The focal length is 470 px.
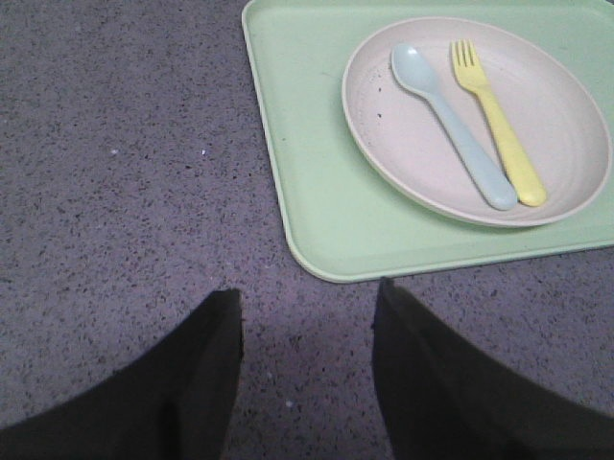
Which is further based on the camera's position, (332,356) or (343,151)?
(343,151)

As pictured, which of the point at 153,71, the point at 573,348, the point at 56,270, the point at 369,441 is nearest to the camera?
the point at 369,441

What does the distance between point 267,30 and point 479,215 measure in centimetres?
22.7

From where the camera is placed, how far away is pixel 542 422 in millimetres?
63

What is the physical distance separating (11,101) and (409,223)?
28.1 centimetres

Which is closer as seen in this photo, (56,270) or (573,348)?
(56,270)

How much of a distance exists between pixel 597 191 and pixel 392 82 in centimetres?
16.4

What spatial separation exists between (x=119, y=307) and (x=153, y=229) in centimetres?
5.0

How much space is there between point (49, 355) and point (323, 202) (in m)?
0.178

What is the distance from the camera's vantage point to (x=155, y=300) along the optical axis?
0.265 m

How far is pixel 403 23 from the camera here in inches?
15.04

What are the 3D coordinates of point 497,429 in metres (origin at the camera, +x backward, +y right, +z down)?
(-0.062, 0.025, 0.029)

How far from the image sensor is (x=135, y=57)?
0.359 metres

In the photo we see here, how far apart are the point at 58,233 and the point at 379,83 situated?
0.250 meters

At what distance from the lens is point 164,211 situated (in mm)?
295

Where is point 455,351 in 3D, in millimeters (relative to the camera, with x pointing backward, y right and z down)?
(-84, 26, 25)

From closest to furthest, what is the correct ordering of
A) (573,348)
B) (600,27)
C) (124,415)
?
(124,415)
(573,348)
(600,27)

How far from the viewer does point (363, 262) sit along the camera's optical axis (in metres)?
0.293

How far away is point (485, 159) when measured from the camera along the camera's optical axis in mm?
335

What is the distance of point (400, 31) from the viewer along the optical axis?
38.3cm

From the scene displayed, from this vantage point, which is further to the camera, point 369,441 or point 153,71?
point 153,71

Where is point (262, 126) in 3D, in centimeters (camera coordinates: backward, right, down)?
(-34.3, -3.3, -6.0)

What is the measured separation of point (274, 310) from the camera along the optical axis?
272mm
